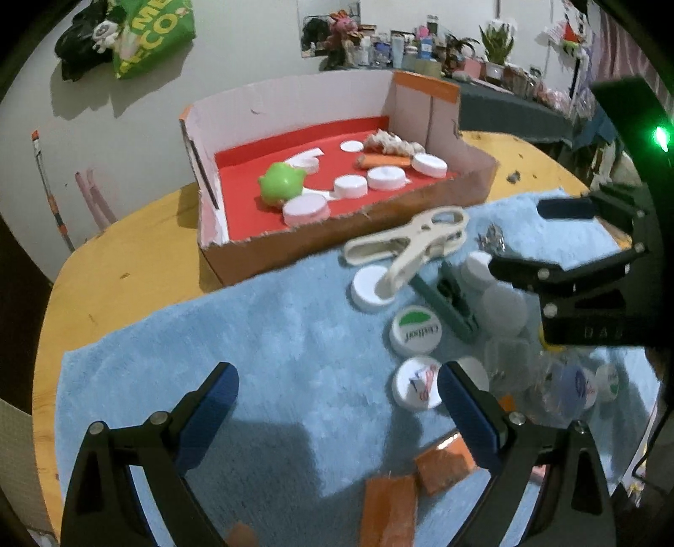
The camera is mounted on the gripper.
How far does the point at (313,279) lie from the point of view of this shot? Round it. Don't use digits. -> seven inches
Work out whether the point at (360,387) or the point at (340,118) is the more distant one. -> the point at (340,118)
How far into the scene is the point at (532,296), counting from the camera? Round it. Don't use digits. -> seven inches
Find the distance between the point at (149,170) and the camera. Round it. Don't use digits. -> thirty-two inches
